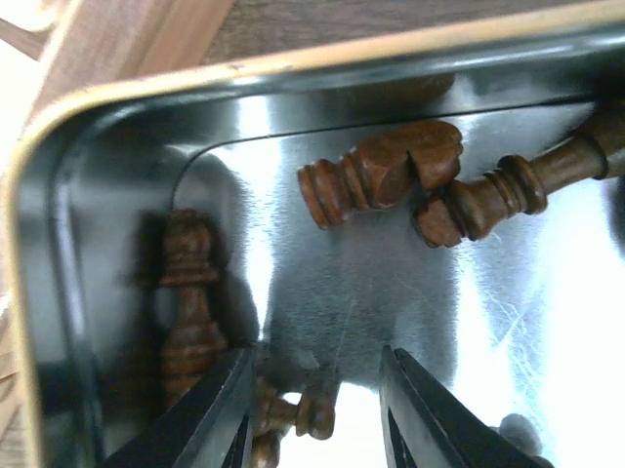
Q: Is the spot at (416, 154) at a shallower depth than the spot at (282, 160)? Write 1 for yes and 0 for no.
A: 1
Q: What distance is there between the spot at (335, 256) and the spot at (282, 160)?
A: 3.1 cm
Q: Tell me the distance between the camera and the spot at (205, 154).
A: 11.0 cm
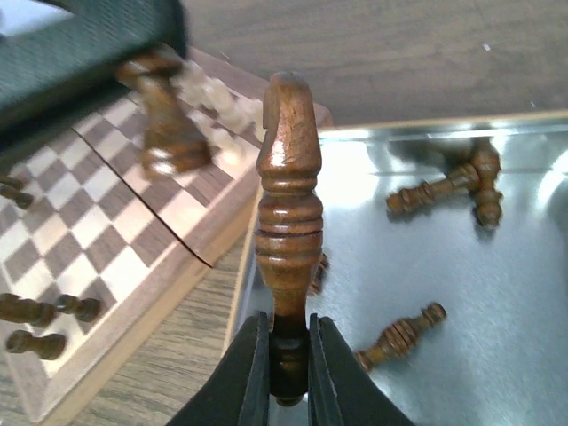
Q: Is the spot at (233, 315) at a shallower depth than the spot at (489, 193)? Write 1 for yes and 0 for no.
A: 1
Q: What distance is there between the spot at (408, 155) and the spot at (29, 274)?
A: 30.1 cm
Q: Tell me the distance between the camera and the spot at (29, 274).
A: 27.4 cm
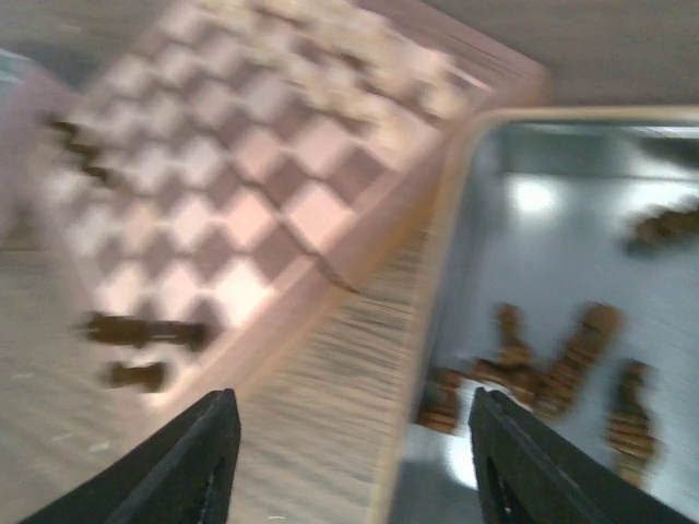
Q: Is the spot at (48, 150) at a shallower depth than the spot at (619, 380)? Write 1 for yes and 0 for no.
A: 0
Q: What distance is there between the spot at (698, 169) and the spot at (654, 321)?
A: 6.6 cm
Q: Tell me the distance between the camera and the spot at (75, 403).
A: 28.7 cm
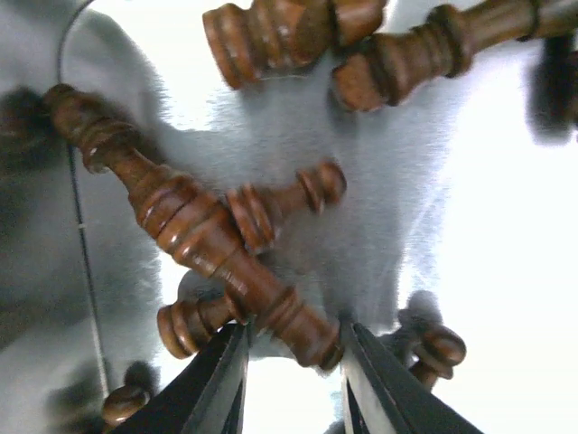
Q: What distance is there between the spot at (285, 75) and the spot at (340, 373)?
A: 8.3 cm
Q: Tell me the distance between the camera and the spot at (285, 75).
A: 8.8 cm
